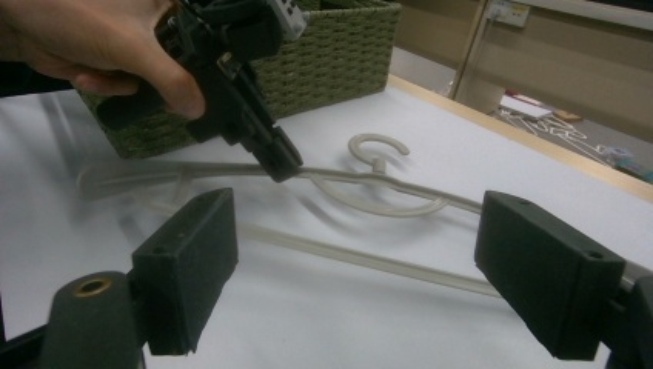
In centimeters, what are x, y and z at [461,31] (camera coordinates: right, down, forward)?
(56.9, -64.5, 140.2)

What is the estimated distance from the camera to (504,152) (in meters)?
0.40

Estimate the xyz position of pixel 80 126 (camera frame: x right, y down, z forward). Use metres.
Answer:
(-0.268, -0.063, 0.363)

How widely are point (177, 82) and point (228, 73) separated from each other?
0.110ft

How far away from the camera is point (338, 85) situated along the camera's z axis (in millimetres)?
455

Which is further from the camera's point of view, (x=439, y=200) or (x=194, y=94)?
(x=439, y=200)

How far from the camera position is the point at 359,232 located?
10.76 inches

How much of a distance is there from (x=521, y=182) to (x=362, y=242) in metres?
0.20

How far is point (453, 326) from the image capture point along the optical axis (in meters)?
0.21

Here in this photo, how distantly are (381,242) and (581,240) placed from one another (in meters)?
0.20

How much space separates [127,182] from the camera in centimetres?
29.8

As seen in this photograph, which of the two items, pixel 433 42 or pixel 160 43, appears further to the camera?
pixel 433 42

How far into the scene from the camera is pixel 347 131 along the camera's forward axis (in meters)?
0.41

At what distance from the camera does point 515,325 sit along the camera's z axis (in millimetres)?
218

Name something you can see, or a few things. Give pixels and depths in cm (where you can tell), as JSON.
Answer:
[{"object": "hanger", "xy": [378, 174]}, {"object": "basket", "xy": [331, 46], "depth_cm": 41.5}]

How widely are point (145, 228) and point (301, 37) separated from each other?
10.22 inches

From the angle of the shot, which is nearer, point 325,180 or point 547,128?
point 325,180

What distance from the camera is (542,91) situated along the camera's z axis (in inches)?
47.27
